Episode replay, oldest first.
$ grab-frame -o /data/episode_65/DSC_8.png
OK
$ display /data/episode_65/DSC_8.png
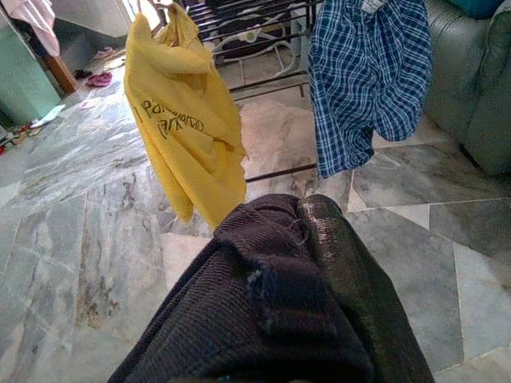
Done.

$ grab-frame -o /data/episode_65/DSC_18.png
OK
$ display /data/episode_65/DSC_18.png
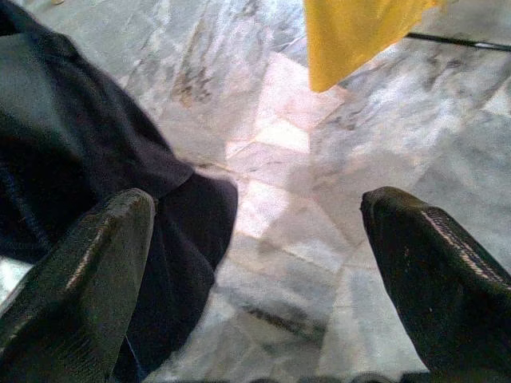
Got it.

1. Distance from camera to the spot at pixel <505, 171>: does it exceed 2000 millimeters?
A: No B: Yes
A
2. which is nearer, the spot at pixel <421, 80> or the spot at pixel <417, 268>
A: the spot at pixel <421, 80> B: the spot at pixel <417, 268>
B
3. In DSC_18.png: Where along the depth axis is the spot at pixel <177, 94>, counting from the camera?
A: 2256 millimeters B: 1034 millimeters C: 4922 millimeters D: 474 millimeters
B
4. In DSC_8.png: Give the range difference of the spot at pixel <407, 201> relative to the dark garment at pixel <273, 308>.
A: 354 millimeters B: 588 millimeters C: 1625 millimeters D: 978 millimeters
D
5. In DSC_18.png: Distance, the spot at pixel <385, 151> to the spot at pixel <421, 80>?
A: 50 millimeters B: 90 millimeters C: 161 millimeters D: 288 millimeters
D
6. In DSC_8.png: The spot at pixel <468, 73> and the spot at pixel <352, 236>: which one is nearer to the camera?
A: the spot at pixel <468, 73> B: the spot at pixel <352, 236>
B
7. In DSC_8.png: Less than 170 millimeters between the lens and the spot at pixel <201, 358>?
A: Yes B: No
A
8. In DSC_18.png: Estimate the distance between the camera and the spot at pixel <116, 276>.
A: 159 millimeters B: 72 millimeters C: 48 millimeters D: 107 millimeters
B
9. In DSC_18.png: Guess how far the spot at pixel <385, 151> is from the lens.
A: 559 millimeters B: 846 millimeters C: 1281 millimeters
B
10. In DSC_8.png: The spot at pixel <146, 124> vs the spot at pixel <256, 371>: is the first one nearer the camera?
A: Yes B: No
B
